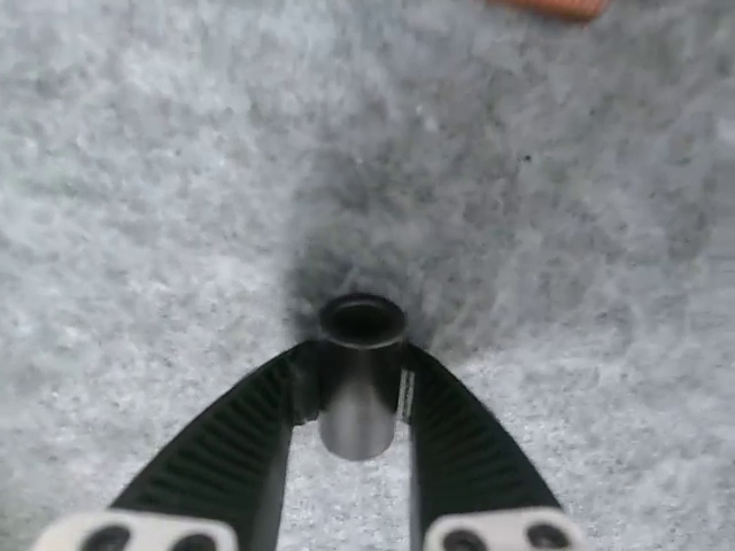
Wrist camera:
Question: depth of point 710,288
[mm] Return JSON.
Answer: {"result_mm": 113}

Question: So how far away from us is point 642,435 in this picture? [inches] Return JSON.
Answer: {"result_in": 5.4}

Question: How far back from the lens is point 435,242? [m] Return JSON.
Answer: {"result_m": 0.105}

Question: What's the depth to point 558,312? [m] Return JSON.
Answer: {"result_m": 0.115}

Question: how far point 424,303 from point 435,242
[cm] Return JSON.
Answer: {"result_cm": 1.5}

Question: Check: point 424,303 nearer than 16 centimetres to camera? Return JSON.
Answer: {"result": true}

